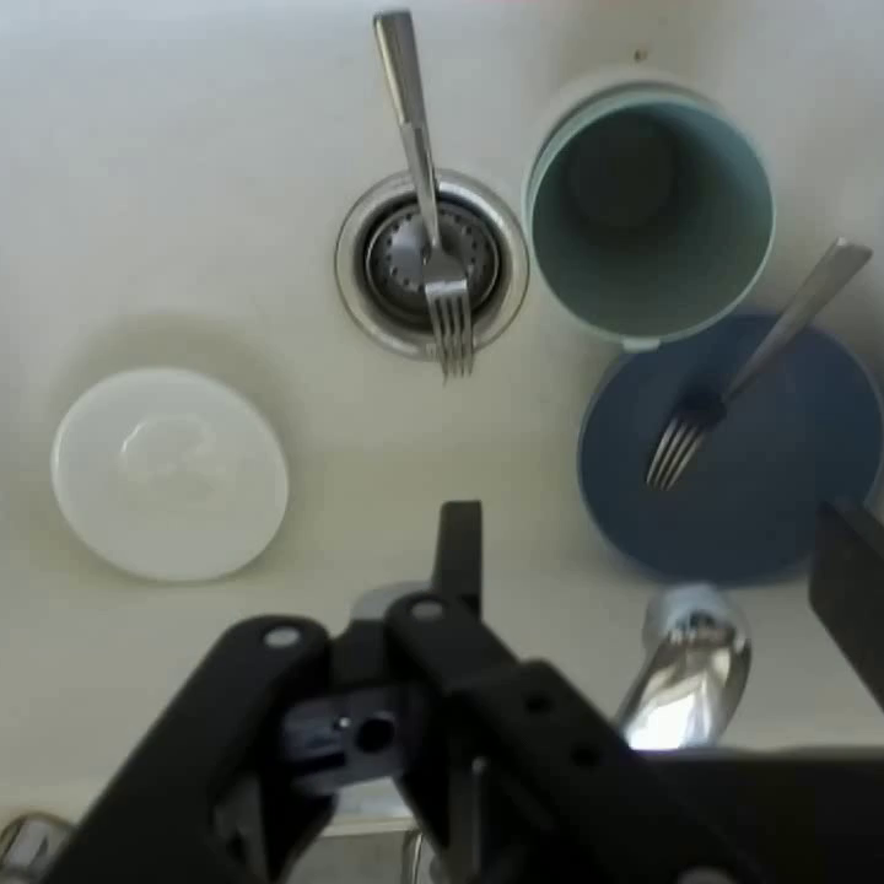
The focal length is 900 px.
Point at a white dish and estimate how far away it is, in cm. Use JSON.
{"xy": [171, 479], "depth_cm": 53.8}
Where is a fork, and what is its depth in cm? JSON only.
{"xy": [756, 366], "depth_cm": 47.5}
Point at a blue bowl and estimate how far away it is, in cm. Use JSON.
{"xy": [788, 479], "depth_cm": 51.8}
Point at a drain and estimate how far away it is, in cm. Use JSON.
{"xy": [400, 270], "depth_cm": 52.8}
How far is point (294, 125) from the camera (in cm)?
48.9
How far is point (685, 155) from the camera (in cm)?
41.1
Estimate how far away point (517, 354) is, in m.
0.550
